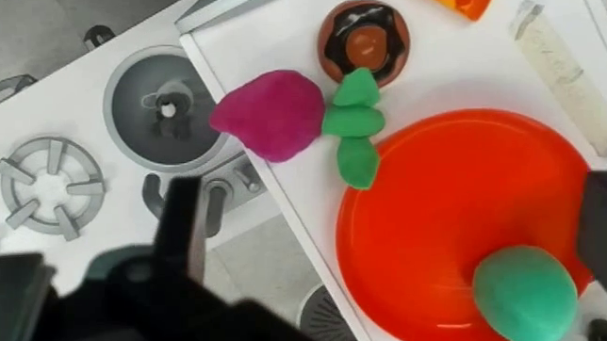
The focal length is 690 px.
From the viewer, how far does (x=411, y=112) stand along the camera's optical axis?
477 mm

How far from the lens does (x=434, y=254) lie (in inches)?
19.94

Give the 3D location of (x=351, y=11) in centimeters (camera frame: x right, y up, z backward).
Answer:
(3.0, 10.1, -43.3)

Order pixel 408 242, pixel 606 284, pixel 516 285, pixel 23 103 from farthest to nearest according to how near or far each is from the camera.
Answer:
pixel 23 103 > pixel 408 242 > pixel 516 285 > pixel 606 284

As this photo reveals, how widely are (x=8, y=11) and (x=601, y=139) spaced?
3.632 ft

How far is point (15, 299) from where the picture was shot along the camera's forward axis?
0.10 meters

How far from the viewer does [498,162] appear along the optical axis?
0.48 metres

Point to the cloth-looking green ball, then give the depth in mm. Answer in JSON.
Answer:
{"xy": [524, 295], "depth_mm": 459}

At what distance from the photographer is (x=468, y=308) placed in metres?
0.52

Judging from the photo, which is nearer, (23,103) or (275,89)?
(275,89)

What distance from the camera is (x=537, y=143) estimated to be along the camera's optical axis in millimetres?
481

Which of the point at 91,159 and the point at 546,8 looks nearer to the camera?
the point at 546,8

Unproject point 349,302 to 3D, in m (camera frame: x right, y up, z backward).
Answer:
(0.033, -0.097, -0.518)

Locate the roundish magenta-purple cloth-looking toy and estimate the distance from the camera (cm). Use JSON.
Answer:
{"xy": [275, 115], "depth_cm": 43.0}

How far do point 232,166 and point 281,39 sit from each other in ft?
1.41

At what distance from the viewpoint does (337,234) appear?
0.48 metres

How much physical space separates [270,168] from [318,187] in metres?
0.04

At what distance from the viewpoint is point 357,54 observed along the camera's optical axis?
1.435 feet

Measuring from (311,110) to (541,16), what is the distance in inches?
6.48
